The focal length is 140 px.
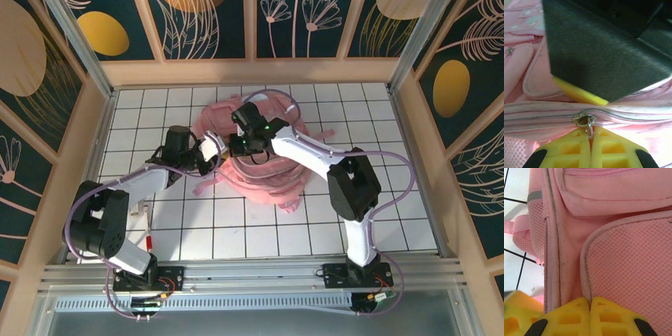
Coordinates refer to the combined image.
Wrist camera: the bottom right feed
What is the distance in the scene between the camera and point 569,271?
98 millimetres

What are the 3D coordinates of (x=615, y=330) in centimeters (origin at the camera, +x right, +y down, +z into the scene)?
(1.2, 3.3, 5.8)

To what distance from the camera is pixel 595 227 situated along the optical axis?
109 millimetres

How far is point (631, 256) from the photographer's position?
0.328 feet

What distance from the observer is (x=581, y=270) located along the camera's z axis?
99 mm

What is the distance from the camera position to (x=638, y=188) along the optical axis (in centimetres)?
10.0

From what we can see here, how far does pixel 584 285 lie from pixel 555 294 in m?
0.021

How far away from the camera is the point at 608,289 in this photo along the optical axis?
0.098m

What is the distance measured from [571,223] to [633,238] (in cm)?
4.7

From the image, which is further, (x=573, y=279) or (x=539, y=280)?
(x=539, y=280)

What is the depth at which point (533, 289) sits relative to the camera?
246mm

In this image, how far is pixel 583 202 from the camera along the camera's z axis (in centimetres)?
10.2

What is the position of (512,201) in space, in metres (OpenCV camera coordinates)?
(-0.150, -0.100, 0.274)

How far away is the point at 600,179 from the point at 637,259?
0.066 m

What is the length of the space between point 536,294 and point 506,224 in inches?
5.97

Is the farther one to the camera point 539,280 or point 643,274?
point 539,280
